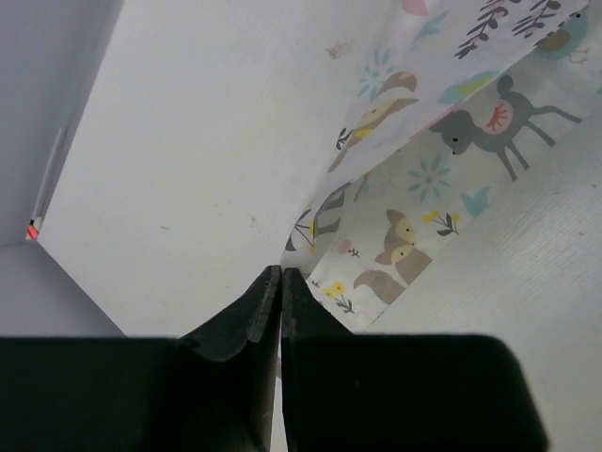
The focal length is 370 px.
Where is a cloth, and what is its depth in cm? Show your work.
Pixel: (379, 220)
Edges: (366, 63), (503, 194)
Apparent span = √((503 − 366)² + (194 − 63)²) = 190 px
Real span ≈ 16.5 cm
Distance from the camera = focal length × real span / apparent span = 370 × 16.5 / 190 = 32.1 cm
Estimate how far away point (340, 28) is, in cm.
33.2
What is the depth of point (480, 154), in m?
0.308
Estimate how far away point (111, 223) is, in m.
0.506
